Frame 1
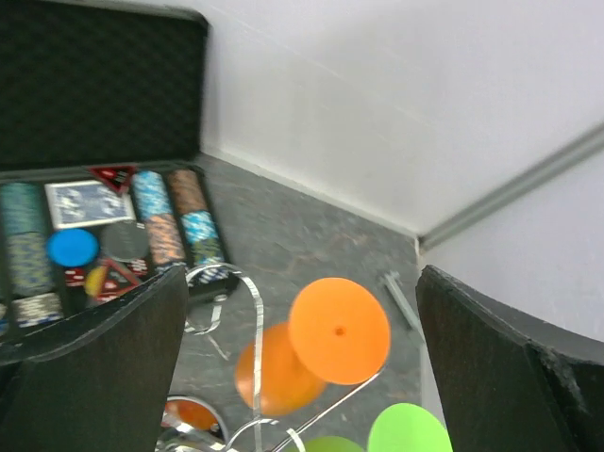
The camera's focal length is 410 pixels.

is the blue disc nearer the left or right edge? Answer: left
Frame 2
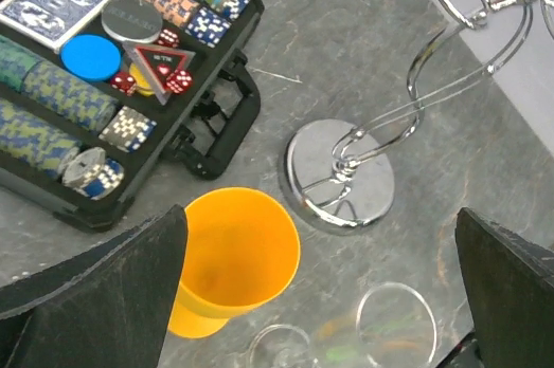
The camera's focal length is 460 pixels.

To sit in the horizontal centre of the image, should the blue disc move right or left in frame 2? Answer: right
